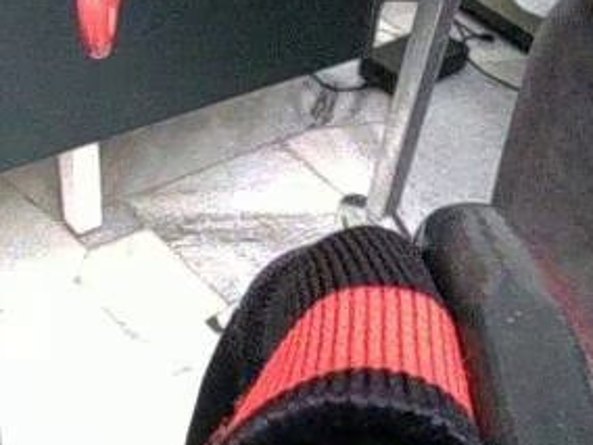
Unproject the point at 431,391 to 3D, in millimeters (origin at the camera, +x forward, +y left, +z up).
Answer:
(58, -9, -12)

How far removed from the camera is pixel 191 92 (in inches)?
37.47

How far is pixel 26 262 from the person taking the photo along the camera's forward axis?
1.033 metres

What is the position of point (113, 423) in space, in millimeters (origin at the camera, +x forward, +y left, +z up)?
(883, 194, -213)

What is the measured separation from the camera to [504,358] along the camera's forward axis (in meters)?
0.063

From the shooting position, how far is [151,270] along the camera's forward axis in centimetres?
104.6

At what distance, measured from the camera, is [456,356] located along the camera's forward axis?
0.063 m

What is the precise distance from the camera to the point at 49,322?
970mm

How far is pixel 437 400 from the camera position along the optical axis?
58 millimetres

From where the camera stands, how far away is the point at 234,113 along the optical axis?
1.284 meters

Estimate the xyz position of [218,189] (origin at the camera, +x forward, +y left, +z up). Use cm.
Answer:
(116.6, 10.6, 4.4)

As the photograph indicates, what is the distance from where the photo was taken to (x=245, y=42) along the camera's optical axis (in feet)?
3.137
